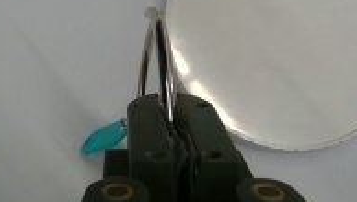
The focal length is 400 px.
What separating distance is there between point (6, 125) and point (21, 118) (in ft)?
0.036

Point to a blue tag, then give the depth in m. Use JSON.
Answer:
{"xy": [103, 137], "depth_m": 0.264}

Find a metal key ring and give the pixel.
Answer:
(155, 57)

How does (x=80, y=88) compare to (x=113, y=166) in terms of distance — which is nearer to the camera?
(x=113, y=166)

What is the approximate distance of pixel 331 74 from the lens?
0.937 ft

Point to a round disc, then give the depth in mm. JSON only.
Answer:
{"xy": [286, 23], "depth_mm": 287}

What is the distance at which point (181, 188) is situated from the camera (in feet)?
0.288

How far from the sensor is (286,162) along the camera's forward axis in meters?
0.283

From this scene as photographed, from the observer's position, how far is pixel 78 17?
27.9 cm

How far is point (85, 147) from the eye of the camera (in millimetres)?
264

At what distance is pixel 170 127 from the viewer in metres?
0.105

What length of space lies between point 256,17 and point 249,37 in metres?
0.016

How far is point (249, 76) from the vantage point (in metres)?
0.276

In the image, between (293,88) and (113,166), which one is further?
(293,88)

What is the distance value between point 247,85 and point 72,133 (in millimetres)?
122

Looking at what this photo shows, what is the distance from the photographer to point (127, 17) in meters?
0.284

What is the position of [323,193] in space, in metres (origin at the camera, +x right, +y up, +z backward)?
(0.097, -0.063, -0.283)

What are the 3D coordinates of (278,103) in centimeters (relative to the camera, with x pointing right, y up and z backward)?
(6.6, -0.2, -27.6)

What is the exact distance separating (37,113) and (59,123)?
0.056ft
